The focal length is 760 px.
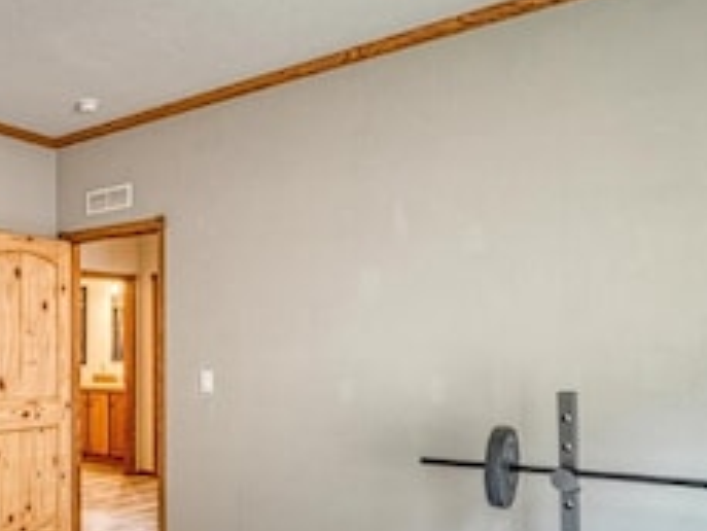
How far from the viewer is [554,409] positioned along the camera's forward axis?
11.3ft

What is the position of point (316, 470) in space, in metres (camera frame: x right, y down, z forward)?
(-0.22, 1.09, 3.99)

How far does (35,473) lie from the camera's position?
181 inches

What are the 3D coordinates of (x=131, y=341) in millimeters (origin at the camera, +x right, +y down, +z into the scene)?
(-2485, 848, 8067)

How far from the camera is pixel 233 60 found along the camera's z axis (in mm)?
4027

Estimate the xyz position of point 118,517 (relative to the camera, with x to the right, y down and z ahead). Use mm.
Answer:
(-1933, 2083, 5831)

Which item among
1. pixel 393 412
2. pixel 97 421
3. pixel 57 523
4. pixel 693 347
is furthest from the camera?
pixel 97 421

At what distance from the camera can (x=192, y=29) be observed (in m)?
3.61

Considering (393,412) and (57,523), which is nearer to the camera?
(393,412)

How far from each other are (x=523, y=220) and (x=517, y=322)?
440 millimetres

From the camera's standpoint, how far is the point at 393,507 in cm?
376

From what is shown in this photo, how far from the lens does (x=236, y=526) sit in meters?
4.20

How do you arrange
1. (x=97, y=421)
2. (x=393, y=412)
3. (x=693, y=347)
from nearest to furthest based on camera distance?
(x=693, y=347), (x=393, y=412), (x=97, y=421)

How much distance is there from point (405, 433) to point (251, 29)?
80.5 inches

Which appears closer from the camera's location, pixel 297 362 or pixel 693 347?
pixel 693 347

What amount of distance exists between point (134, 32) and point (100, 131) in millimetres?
1497

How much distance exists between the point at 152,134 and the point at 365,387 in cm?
211

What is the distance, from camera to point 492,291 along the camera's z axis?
12.0 feet

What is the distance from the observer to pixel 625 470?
3258 mm

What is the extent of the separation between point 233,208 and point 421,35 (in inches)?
51.8

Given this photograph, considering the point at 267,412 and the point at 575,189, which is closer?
the point at 575,189

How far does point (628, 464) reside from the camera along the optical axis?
129 inches

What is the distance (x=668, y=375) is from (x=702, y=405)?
15 centimetres
